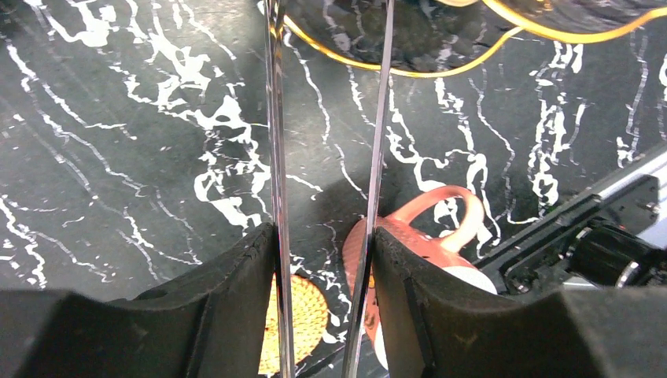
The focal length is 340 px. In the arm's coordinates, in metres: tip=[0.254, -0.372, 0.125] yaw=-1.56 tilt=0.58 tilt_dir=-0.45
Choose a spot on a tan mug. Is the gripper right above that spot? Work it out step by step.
Tan mug: pixel (438, 250)
Where the gripper would land: (281, 166)
Offset right in the image ~ 0.079 m
Offset up in the image ~ -0.036 m
Image right, in the arm's axes = (cos(yaw), sin(yaw)) = (cos(-1.56), sin(-1.56)) = (0.011, -1.000)
Image up, in the arm's axes = (-sin(yaw), cos(yaw)) = (1.000, 0.011)
Move = offset right * image right + offset up * image up = 0.079 * (0.011, -1.000) + (-0.036) * (1.000, 0.011) = (-0.035, -0.079) m
Target = tip + move = (0.254, -0.372) + (-0.035, -0.079) = (0.219, -0.451) m
Length of the move = sqrt((-0.035)**2 + (-0.079)**2) = 0.086 m
Lined up (within 0.02 m)? 0.086 >= 0.02, so no
